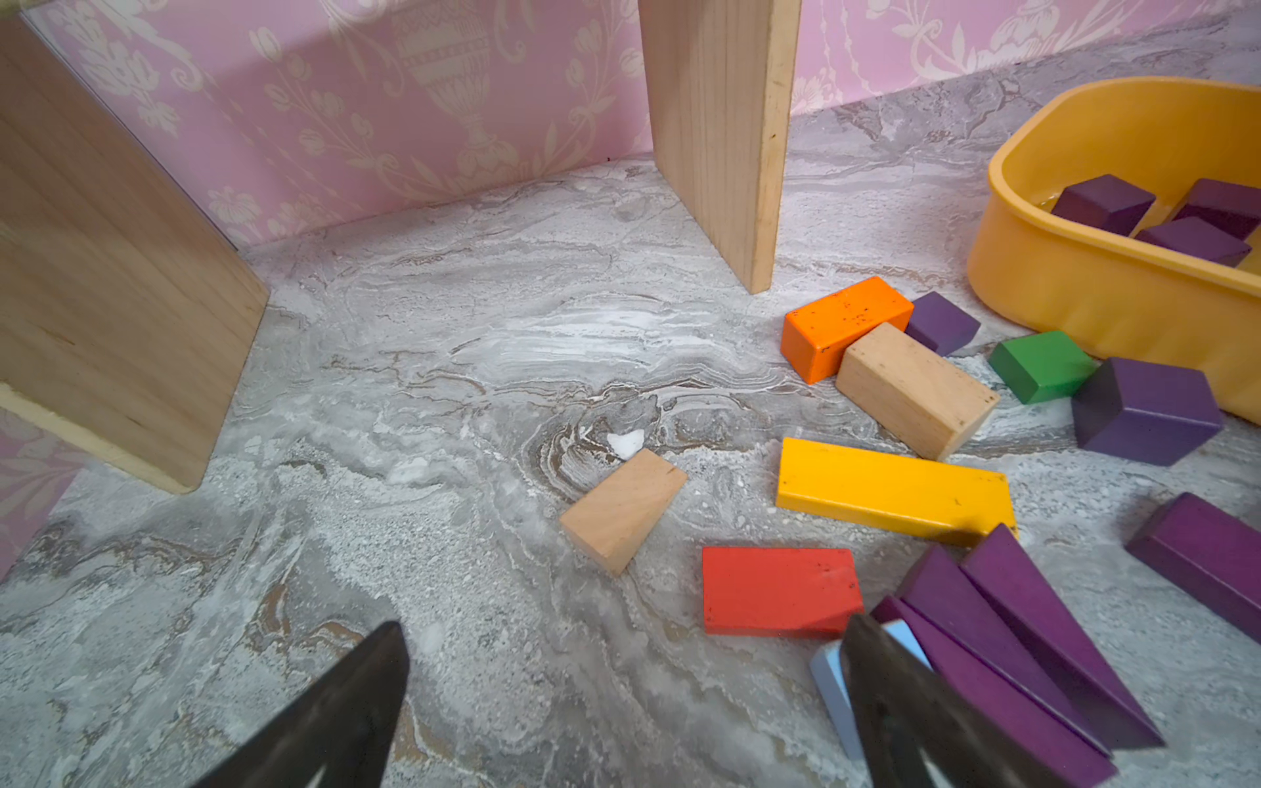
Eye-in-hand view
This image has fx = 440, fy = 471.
(1) A horizontal line sweeps down the photo from the top edge. Which of the yellow block seen at x=913, y=496 or the green block seen at x=1039, y=365 does it touch first?
Solution: the green block
(2) Which piece, right or left, would the green block seen at x=1039, y=365 land in if the picture were sliced top to bottom at a point between the orange block seen at x=829, y=324 and the green block seen at x=1039, y=365?
Solution: right
(3) If the orange block seen at x=829, y=324 were exchanged with the green block seen at x=1039, y=365, would the orange block seen at x=829, y=324 have to travel rightward in the camera's view?
Solution: yes
